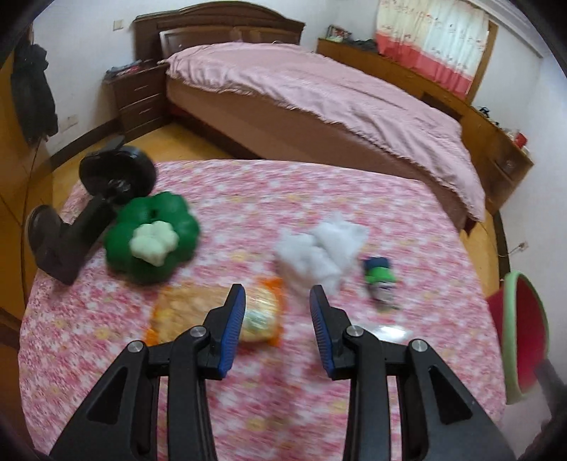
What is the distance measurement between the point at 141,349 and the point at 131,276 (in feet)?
0.38

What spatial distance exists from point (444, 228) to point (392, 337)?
0.663ft

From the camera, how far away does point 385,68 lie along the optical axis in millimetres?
1970

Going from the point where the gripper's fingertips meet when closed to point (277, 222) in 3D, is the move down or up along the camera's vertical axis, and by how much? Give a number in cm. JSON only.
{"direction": "up", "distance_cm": 4.7}

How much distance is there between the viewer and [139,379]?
4.9 cm

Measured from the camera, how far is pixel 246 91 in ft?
2.67

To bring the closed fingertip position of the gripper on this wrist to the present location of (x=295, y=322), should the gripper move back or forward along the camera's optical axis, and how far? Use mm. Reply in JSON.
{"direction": "forward", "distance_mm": 26}

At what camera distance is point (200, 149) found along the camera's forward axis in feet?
3.87

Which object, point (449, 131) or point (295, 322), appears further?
point (449, 131)

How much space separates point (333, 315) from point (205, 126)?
53.64 inches

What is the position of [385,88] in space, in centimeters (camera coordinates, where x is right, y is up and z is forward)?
(80.3, 112.5, 125.3)

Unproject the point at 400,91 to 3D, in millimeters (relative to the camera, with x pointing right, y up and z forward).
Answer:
(1029, 1232, 1369)

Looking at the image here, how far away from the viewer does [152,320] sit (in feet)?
0.42

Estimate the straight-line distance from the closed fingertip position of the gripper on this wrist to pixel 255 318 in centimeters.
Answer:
2.6

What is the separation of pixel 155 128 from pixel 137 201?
157.9 centimetres

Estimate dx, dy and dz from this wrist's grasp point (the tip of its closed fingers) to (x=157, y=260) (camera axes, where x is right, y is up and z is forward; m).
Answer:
(-0.090, 0.016, 0.010)

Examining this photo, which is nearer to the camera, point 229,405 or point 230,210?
point 229,405

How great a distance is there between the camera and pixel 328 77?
1079 millimetres

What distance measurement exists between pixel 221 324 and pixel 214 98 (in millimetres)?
1182

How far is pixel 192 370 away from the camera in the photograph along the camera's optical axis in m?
0.06

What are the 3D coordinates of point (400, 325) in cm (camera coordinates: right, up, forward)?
(10.8, -8.1, 16.2)

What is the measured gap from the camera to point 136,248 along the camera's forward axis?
0.13 m

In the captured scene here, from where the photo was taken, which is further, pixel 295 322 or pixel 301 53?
pixel 301 53

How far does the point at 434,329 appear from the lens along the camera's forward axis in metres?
0.16

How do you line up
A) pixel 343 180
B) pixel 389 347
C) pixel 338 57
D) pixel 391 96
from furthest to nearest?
pixel 338 57 → pixel 391 96 → pixel 343 180 → pixel 389 347

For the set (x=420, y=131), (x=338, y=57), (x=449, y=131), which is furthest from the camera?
(x=338, y=57)

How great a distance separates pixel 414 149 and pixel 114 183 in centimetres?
78.7
